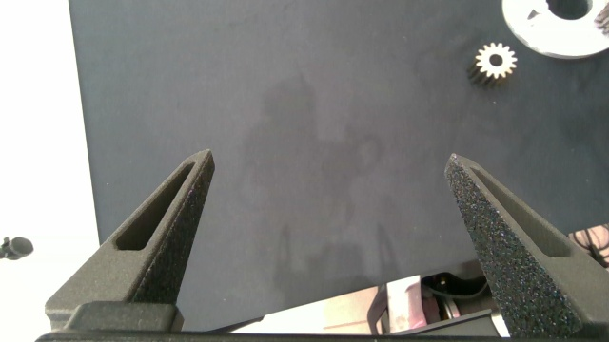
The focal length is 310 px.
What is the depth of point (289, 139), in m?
0.363
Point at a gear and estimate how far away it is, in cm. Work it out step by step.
Location: (493, 66)
Endpoints: (476, 56), (508, 74)
Size in the image = √((508 - 476)² + (74 - 56)²) = 37 px
Actual size ≈ 3.9 cm
Distance = focal length × actual size / size in the image = 310 × 3.9 / 37 = 32.7 cm
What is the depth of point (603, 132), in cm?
33.6
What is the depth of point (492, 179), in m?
0.107
